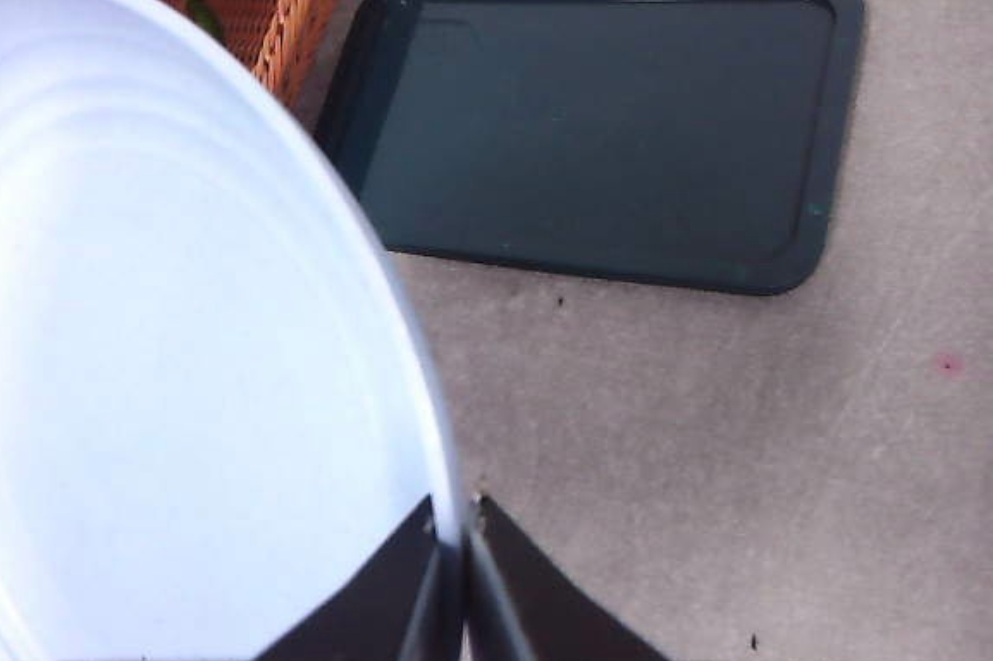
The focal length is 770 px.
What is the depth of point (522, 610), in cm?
9.1
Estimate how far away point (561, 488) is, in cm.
34.1
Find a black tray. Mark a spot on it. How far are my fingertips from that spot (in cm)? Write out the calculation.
Where the fingertips would meet: pixel (462, 552), depth ≈ 12.3 cm
Black tray: pixel (642, 131), depth ≈ 38.0 cm
Forward = object depth − fingertip depth = 38.0 − 12.3 = 25.7 cm
Right of the fingertips ≈ 9.0 cm
Down from the fingertips ≈ -14.4 cm
Distance = √(forward² + right² + down²) = √(25.7² + 9.0² + (-14.4)²) = 30.8 cm
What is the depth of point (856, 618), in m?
0.292
